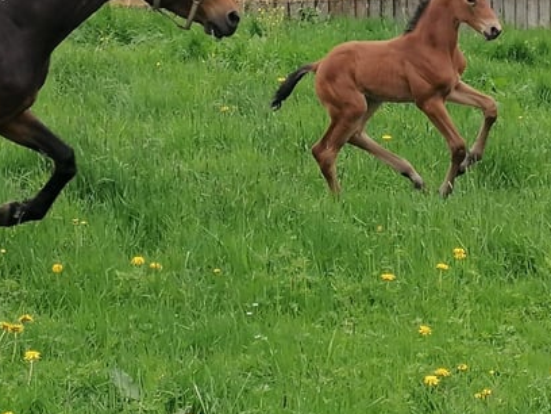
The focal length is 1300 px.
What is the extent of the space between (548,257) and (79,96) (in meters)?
5.25

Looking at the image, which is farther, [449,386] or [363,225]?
[363,225]

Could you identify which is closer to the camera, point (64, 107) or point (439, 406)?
point (439, 406)

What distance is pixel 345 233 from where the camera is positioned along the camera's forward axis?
23.7ft

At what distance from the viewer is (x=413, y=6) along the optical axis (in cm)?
1572

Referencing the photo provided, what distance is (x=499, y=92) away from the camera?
1150 centimetres

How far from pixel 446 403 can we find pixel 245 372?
3.01 feet

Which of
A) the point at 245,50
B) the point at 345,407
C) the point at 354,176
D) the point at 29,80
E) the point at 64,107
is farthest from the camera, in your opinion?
the point at 245,50

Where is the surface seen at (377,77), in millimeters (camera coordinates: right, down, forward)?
(689, -871, 8761)

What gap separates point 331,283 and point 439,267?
0.57 metres

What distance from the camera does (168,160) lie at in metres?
8.84

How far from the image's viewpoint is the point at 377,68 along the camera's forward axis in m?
8.76

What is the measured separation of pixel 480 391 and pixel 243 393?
37.3 inches

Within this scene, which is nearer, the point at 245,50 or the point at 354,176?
the point at 354,176

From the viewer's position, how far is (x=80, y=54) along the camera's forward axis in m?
12.4

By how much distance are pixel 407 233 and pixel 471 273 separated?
0.65 meters

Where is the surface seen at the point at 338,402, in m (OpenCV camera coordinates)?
(0.25, 0.76, 5.12)

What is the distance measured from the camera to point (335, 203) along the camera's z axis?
7882 mm

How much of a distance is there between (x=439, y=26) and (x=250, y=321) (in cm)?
341

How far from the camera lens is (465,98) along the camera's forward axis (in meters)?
8.89

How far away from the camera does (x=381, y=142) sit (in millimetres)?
9794

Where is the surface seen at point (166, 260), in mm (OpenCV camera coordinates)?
(-573, 280, 6967)

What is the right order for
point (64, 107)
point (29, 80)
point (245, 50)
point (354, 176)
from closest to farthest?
point (29, 80) → point (354, 176) → point (64, 107) → point (245, 50)
